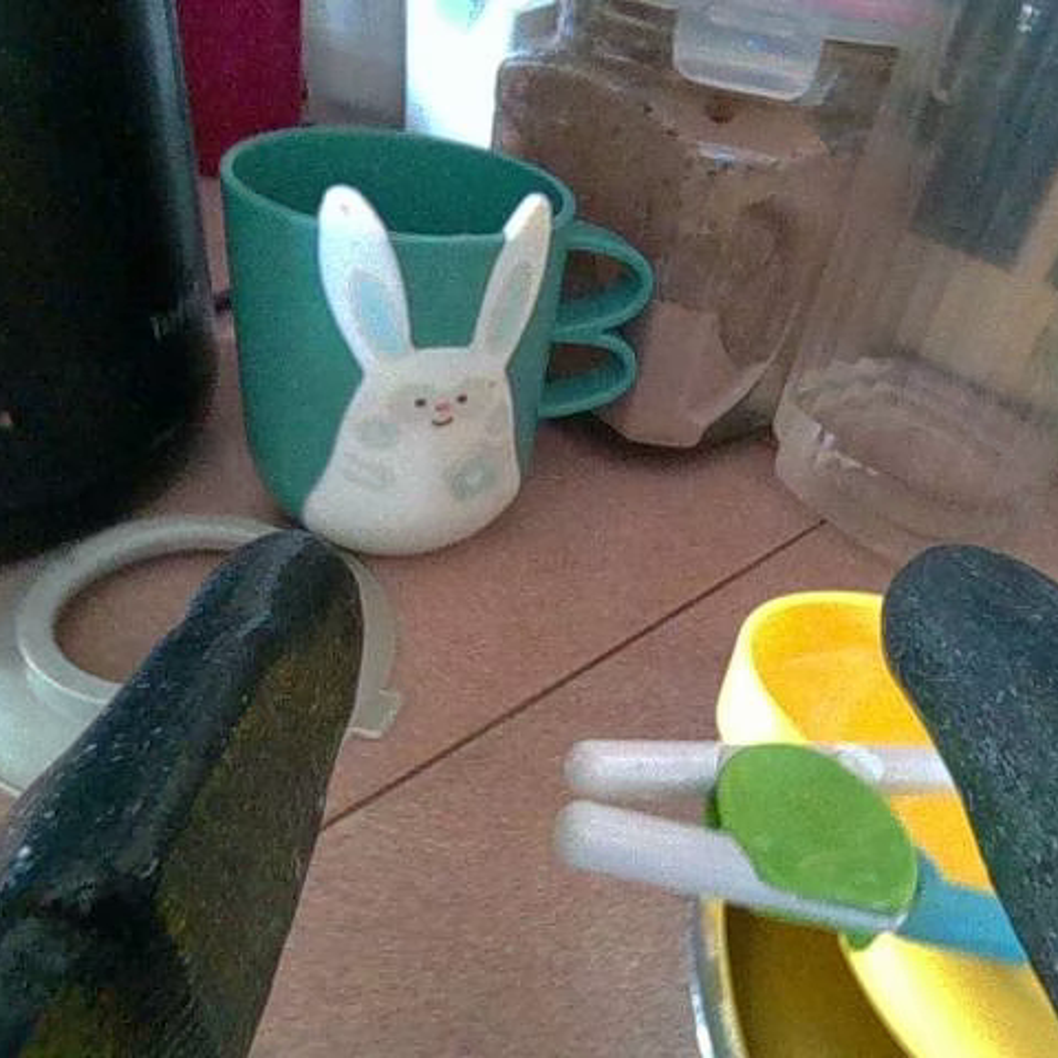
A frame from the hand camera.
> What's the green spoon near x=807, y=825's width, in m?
0.026 meters
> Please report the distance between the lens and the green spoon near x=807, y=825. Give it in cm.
11.1 centimeters
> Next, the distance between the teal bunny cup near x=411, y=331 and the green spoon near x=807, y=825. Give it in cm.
13.0 centimeters
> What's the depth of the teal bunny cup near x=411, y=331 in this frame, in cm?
19.1 centimeters
